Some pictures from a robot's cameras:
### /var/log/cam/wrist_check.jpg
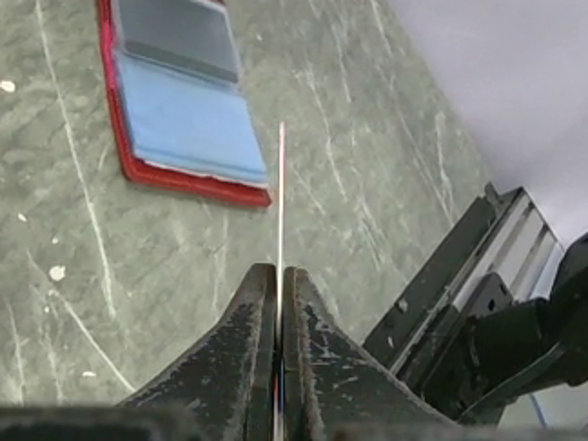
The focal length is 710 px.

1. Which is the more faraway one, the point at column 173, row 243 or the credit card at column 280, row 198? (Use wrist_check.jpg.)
the credit card at column 280, row 198
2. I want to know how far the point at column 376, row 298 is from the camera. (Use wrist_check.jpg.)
approx. 487 millimetres
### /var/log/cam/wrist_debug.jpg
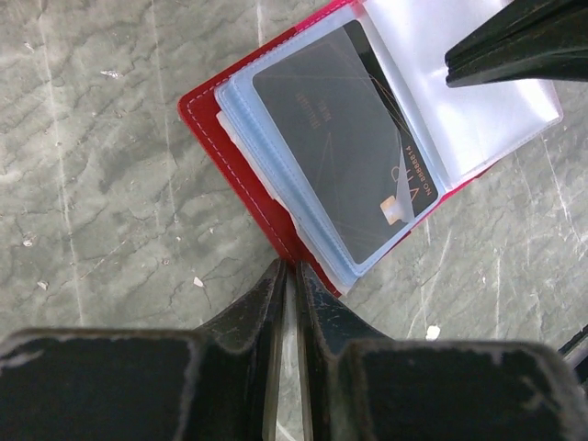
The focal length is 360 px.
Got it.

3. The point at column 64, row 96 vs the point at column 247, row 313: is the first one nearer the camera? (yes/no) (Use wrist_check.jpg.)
no
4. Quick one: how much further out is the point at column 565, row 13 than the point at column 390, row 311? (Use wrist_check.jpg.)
approx. 193 millimetres
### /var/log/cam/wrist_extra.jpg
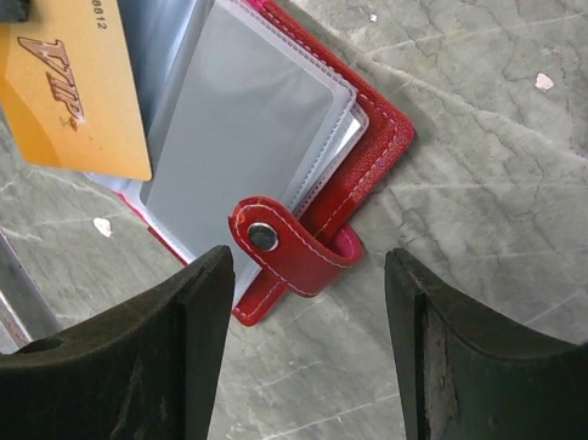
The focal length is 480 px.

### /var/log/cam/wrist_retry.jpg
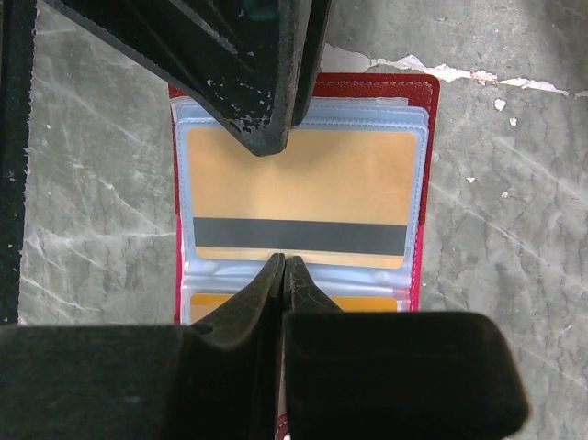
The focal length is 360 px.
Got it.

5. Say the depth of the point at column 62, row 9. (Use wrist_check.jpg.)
approx. 381 millimetres
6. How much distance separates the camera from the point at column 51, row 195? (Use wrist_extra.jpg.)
approx. 226 millimetres
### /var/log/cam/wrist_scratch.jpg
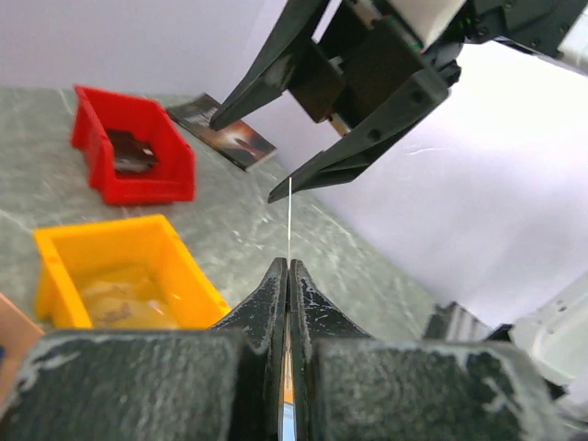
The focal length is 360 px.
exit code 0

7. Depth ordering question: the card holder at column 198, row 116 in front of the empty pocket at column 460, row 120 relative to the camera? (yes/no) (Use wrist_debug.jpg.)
yes
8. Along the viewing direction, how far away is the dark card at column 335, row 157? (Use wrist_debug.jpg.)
approx. 144 millimetres
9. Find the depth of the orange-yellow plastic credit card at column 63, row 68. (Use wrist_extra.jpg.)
approx. 156 millimetres
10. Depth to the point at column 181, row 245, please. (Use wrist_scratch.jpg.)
approx. 362 millimetres
